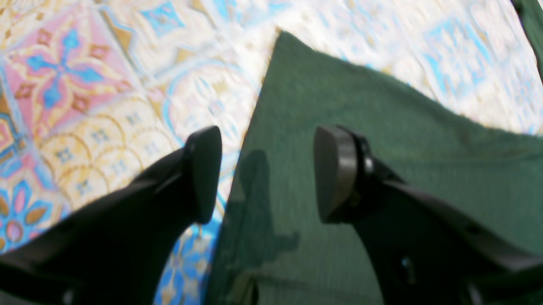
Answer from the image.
Looking through the camera, the spot at pixel [371, 229] is about 8.2 cm away.
Looking through the camera, the spot at pixel [190, 128] is about 20.1 cm away.
Looking through the camera, the spot at pixel [514, 124] is about 27.4 cm away.
Looking through the camera, the spot at pixel [288, 195] is about 21.5 cm away.
Looking through the camera, the spot at pixel [348, 108] is about 23.2 cm away.
